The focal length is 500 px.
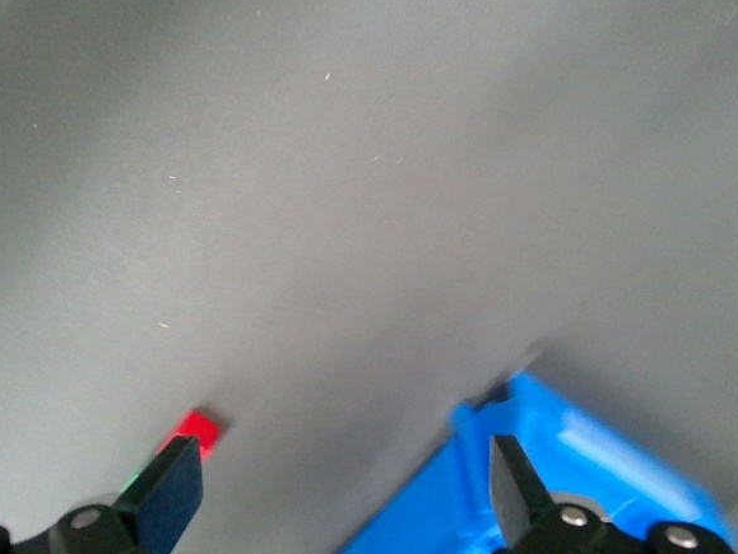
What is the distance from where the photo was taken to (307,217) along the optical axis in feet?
1.338

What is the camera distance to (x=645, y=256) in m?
0.420

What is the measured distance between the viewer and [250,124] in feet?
1.247

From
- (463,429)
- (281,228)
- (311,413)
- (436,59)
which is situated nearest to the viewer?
(436,59)

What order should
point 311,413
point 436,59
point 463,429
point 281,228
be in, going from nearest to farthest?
point 436,59 < point 281,228 < point 463,429 < point 311,413

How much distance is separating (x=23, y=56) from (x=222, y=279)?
0.220 metres

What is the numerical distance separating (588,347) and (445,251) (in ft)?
0.544

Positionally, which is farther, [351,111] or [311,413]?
[311,413]

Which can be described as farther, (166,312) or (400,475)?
(400,475)

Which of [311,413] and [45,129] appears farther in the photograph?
[311,413]

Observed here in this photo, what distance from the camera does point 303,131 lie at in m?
0.382

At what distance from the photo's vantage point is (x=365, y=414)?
482mm

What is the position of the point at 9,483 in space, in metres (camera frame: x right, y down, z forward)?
(-0.377, 0.217, 0.511)

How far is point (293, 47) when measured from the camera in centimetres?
36.0

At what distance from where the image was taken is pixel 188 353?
1.497ft

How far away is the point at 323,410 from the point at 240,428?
0.282ft

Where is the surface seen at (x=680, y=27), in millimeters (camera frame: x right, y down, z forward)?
(225, -181, 354)

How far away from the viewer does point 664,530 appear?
0.097 meters

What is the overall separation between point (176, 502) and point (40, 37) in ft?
1.236

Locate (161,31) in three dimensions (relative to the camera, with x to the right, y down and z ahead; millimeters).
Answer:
(-151, -179, 356)

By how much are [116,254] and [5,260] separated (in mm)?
98

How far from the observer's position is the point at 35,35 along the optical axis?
14.03 inches

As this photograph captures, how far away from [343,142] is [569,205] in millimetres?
191
